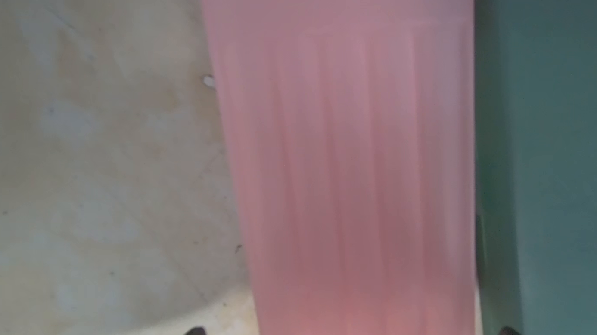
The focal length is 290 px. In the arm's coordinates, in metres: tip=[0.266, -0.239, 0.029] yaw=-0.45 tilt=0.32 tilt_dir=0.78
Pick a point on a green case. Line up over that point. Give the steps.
Green case: pixel (590, 123)
Going straight down, the gripper lands at: (336, 300)
Gap right in the image ~ 0.082 m
Gap up in the image ~ 0.064 m
Image right, in the arm's axes = (cos(yaw), sin(yaw)) = (cos(-0.45), sin(-0.45)) = (0.900, -0.435)
Image up, in the arm's axes = (-sin(yaw), cos(yaw)) = (0.435, 0.900)
Move = gap right * image right + gap up * image up = 0.082 * (0.900, -0.435) + 0.064 * (0.435, 0.900) = (0.102, 0.022) m
Target = tip + move = (0.266, -0.239) + (0.102, 0.022) = (0.368, -0.217) m
Length of the move = sqrt(0.102**2 + 0.022**2) = 0.104 m
Lined up before moving (within 0.02 m)? 0.104 >= 0.02, so no
